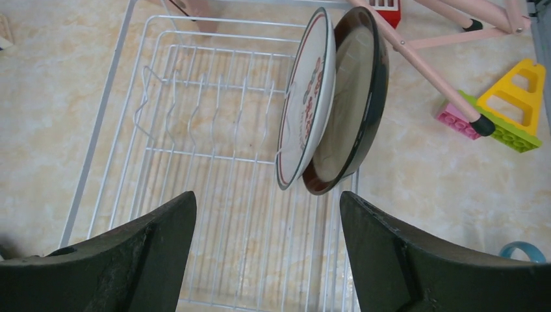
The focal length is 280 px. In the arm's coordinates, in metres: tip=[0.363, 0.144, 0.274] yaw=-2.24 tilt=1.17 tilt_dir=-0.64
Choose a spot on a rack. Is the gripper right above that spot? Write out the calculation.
Rack: pixel (243, 158)
Going straight down, the gripper lands at: (280, 226)
Gap right in the image ≈ -0.056 m
Gap up in the image ≈ 0.098 m
Image right, in the arm's axes = (cos(yaw), sin(yaw)) = (cos(-2.24), sin(-2.24)) = (-0.620, -0.784)
Image up, in the arm's axes = (-sin(yaw), cos(yaw)) = (0.784, -0.620)
Move = gap right · image right + gap up · image up = -0.056 · (-0.620, -0.784) + 0.098 · (0.784, -0.620) = (0.112, -0.017) m
Goal = tip + move = (0.363, 0.144) + (0.112, -0.017) = (0.475, 0.127) m
Distance to move = √(0.112² + (-0.017)²) = 0.113 m
Lined up (within 0.02 m)? 0.113 ≥ 0.02, so no
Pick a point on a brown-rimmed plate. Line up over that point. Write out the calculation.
Brown-rimmed plate: pixel (354, 97)
Going straight down, the gripper lands at: (280, 226)
Gap right in the image ≈ 0.076 m
Gap up in the image ≈ 0.112 m
Image right, in the arm's axes = (cos(yaw), sin(yaw)) = (cos(-2.24), sin(-2.24)) = (-0.620, -0.784)
Image up, in the arm's axes = (-sin(yaw), cos(yaw)) = (0.784, -0.620)
Move = gap right · image right + gap up · image up = 0.076 · (-0.620, -0.784) + 0.112 · (0.784, -0.620) = (0.041, -0.129) m
Goal = tip + move = (0.363, 0.144) + (0.041, -0.129) = (0.404, 0.015) m
Distance to move = √(0.041² + (-0.129)²) = 0.135 m
Lined up already (within 0.02 m)? 0.135 ≥ 0.02, so no
